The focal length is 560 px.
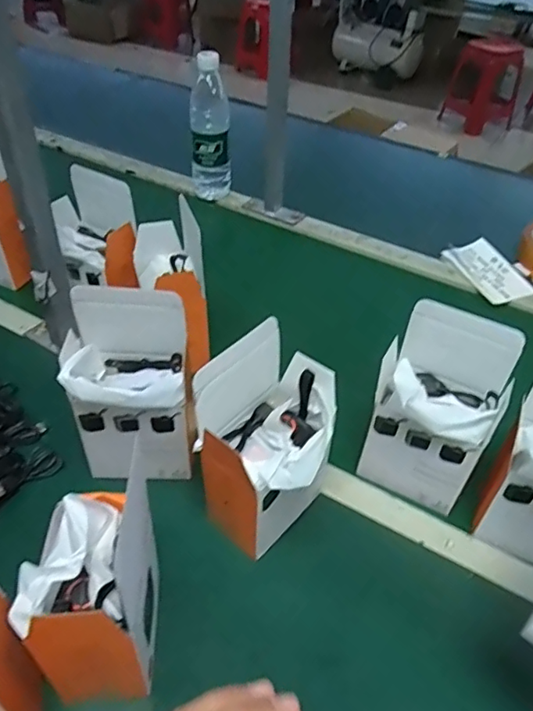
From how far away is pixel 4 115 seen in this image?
47.9 centimetres

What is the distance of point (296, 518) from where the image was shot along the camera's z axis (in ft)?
1.683

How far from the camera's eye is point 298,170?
4.227 ft

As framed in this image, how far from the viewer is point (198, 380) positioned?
0.401 metres

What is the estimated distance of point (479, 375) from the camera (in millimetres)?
489

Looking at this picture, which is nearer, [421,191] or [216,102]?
[216,102]

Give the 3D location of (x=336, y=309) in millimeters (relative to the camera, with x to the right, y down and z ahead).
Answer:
(141, -92, 1122)

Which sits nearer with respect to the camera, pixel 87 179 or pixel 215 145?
pixel 87 179

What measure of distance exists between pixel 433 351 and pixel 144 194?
27.12 inches

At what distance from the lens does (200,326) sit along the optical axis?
0.603 metres

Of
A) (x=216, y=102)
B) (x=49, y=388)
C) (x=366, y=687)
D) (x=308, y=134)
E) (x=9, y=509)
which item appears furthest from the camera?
(x=308, y=134)

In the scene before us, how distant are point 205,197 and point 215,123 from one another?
134 millimetres

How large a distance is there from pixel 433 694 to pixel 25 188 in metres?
0.551

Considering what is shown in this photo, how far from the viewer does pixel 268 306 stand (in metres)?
1.136

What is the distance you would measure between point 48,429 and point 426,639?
40.8 centimetres

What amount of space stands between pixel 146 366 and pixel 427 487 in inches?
11.53

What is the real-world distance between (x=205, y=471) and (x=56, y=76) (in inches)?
57.18

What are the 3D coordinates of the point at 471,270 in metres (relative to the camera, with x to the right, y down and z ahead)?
(0.304, -0.126, 0.824)

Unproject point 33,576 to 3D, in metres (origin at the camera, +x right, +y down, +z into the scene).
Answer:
(-0.140, 0.132, 0.332)

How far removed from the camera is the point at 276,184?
91.2 cm

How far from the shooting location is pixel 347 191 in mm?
1325

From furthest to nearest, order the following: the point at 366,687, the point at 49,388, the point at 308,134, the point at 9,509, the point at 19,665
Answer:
the point at 308,134
the point at 49,388
the point at 9,509
the point at 366,687
the point at 19,665

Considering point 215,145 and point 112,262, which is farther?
point 215,145
